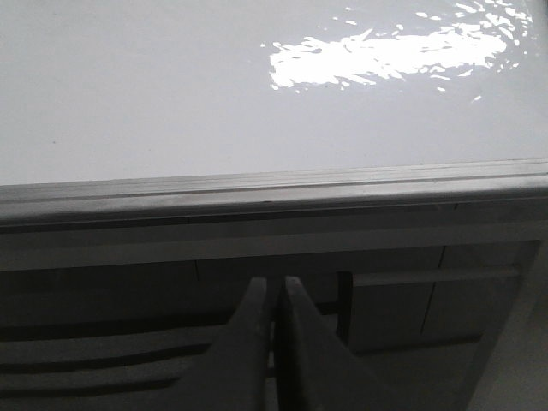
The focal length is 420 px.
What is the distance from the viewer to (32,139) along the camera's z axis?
0.816 ft

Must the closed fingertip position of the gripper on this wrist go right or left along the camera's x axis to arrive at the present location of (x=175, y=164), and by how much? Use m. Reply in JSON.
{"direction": "left", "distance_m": 0.058}

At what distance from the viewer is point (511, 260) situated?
34.3 centimetres

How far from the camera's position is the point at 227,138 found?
0.825 ft

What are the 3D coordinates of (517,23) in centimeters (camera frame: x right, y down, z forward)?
(15.3, -10.4, 26.9)

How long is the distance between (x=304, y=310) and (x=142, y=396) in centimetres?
39.0

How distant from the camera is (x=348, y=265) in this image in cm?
34.1

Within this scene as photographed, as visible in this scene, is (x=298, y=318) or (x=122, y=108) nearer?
(x=298, y=318)

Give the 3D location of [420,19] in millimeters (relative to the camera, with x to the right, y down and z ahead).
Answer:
(92, -107, 269)

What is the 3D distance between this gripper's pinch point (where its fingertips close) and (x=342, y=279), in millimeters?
245

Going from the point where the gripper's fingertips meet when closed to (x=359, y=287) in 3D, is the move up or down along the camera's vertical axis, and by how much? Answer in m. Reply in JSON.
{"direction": "down", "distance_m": 0.051}

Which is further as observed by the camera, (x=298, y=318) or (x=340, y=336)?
(x=340, y=336)

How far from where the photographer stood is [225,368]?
71mm

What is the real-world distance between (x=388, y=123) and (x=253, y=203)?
95mm

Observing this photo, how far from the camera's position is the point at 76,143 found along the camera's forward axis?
0.25 meters

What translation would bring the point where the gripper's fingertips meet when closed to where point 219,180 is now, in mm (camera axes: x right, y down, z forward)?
(-31, -38, 127)

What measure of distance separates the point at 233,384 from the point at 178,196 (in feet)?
0.60

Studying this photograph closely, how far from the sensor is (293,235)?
0.891ft

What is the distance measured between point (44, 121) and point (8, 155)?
28 millimetres

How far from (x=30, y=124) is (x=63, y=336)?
19.5cm

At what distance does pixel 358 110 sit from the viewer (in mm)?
257

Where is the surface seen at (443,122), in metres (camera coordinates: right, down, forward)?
(0.102, -0.040, 0.256)

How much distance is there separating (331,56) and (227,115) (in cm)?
7.5

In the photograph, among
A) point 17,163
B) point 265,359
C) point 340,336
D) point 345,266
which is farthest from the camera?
point 340,336

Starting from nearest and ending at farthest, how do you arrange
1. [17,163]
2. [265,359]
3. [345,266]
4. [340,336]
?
[265,359]
[17,163]
[345,266]
[340,336]

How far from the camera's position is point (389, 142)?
253 millimetres

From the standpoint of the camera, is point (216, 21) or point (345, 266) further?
point (345, 266)
